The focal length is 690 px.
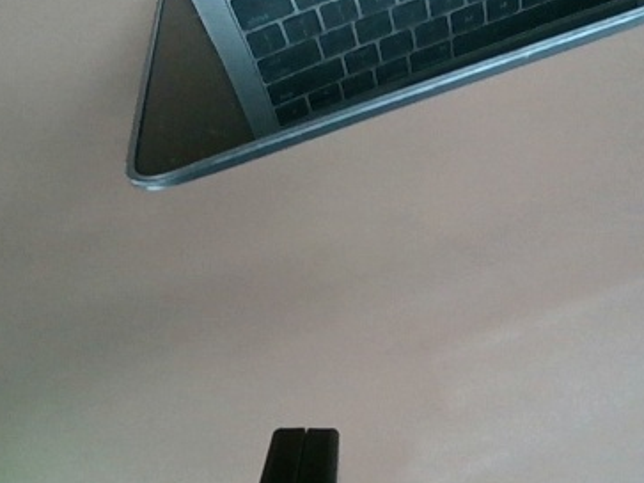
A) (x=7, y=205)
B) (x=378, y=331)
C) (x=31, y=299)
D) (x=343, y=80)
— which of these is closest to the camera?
(x=343, y=80)

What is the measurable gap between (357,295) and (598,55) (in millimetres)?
181

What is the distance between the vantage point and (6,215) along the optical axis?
0.341 meters

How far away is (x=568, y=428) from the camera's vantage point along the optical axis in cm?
47.0

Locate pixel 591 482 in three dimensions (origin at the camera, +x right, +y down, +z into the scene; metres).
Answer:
(0.197, 0.175, 0.500)

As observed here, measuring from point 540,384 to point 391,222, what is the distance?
16.4 centimetres

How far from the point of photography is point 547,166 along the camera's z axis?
0.367 m

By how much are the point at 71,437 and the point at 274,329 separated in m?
0.137

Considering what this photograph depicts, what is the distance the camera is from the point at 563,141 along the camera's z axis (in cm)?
36.0

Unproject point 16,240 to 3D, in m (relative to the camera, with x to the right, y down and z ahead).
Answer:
(-0.152, -0.001, 0.348)

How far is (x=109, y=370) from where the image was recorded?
39.4 centimetres

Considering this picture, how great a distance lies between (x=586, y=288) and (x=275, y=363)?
192mm

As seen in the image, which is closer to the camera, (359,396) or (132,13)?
(132,13)

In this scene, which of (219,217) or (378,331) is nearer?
(219,217)

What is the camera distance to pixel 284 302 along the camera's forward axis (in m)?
0.387

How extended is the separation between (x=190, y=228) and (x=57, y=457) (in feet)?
0.570

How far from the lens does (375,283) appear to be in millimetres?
389

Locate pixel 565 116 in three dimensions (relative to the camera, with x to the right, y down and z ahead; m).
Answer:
(0.128, -0.066, 0.353)

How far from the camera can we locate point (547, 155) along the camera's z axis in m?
0.363

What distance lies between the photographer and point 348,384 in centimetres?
42.3

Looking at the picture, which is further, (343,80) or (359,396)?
(359,396)

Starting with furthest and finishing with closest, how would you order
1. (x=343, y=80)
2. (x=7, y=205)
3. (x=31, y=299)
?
(x=31, y=299) → (x=7, y=205) → (x=343, y=80)

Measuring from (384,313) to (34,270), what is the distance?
19.0 centimetres
